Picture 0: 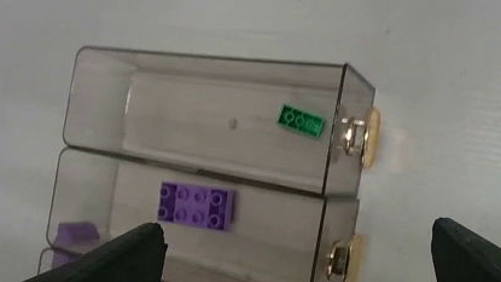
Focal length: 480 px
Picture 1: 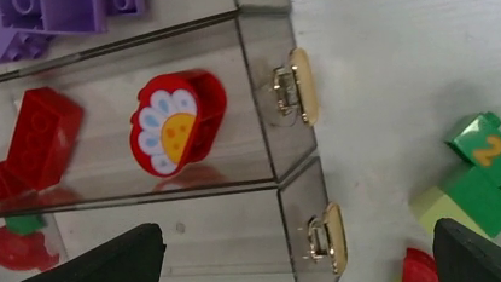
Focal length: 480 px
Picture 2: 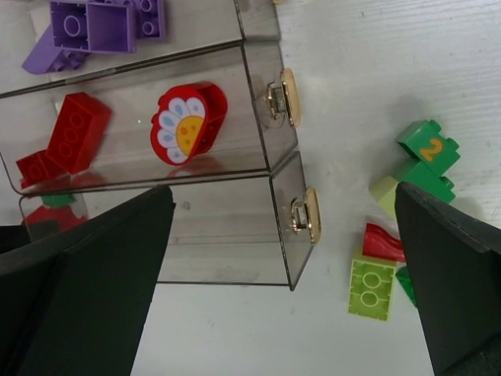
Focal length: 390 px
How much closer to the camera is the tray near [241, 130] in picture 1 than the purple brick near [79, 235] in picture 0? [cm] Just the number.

9.6

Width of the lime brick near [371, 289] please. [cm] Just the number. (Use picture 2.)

3.1

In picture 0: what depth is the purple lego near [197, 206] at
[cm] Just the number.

36.3

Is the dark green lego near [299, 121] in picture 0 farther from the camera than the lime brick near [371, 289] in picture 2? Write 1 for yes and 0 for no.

1

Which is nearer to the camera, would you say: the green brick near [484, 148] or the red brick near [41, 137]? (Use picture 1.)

green brick

